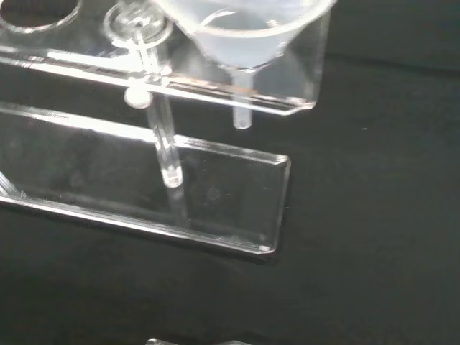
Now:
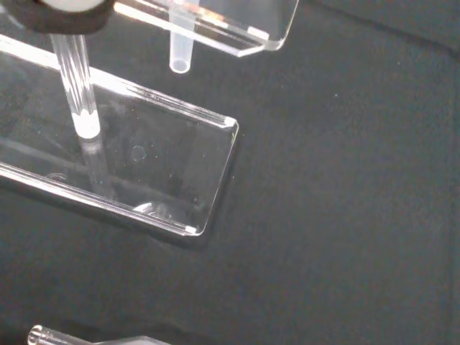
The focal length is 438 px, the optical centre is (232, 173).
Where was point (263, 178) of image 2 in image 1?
[316, 200]
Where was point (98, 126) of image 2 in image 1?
[181, 177]
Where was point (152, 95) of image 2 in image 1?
[217, 147]
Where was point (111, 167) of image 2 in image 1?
[194, 207]
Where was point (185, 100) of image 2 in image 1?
[243, 147]
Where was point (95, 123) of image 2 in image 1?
[180, 174]
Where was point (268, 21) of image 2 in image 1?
[299, 87]
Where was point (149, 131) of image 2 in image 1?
[218, 175]
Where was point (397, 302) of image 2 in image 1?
[449, 290]
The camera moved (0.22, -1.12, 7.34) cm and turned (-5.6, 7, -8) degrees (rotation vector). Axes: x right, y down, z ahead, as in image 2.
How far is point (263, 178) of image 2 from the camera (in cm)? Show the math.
In image 1: (316, 200)
Lens distortion: small
Corrected for the turn = (316, 200) rotated by (5.6, -7, 8) degrees = (260, 165)
Disparity in y = 165 - 178 = -13 px
Pixels from centre = 165 - 173 = -8 px
Depth = (focal length * move down - pixels from centre * move ahead) / disparity = (438 * (-1.12) - (-8) * 7.34) / (-13) = (-490.56 - (-58.72)) / (-13) = -431.84 / (-13) = 33.2 cm
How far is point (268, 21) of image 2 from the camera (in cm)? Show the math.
In image 1: (299, 87)
Lens distortion: small
Corrected for the turn = (299, 87) rotated by (5.6, -7, 8) degrees = (260, 50)
Disparity in y = 50 - 21 = 29 px
Pixels from centre = 50 - 173 = -123 px
Depth = (focal length * move down - pixels from centre * move ahead) / disparity = (438 * (-1.12) - (-123) * 7.34) / 29 = (-490.56 - (-902.82)) / 29 = 412.26 / 29 = 14.2 cm
